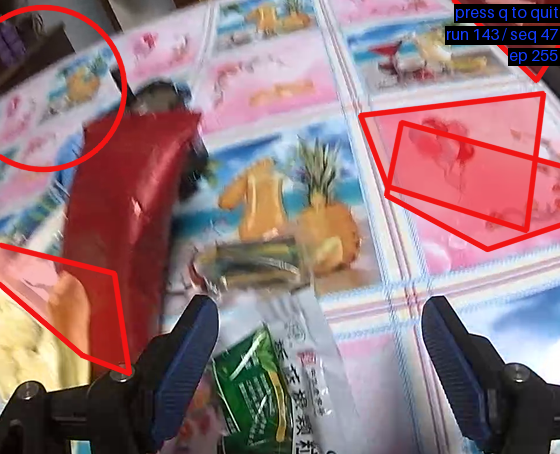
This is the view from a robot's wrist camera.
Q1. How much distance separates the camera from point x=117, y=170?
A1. About 0.162 m.

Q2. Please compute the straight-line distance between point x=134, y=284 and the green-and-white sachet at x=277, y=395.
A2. About 0.080 m.

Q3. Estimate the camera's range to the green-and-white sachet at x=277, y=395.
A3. About 0.132 m.

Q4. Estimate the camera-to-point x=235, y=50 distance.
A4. About 0.355 m.

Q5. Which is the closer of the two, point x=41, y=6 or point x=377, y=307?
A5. Point x=377, y=307.

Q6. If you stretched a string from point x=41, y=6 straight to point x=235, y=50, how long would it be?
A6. About 1.642 m.

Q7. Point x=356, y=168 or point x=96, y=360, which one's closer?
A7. Point x=96, y=360.

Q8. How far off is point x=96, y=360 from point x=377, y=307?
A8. About 0.137 m.

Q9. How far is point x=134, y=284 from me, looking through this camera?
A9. About 0.155 m.

